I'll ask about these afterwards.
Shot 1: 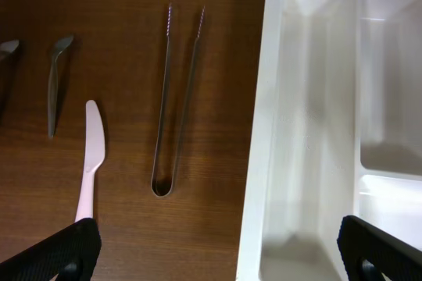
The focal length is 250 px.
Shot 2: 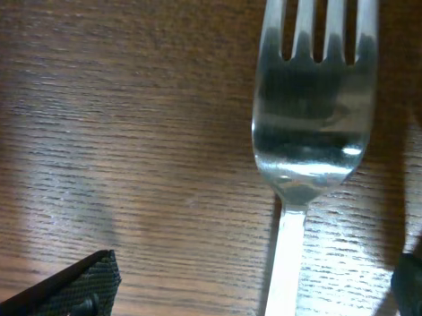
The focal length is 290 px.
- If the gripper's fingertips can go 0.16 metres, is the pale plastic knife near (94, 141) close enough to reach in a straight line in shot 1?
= no
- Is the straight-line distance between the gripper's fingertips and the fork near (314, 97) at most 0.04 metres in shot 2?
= no
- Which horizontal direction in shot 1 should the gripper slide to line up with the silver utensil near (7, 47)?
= left
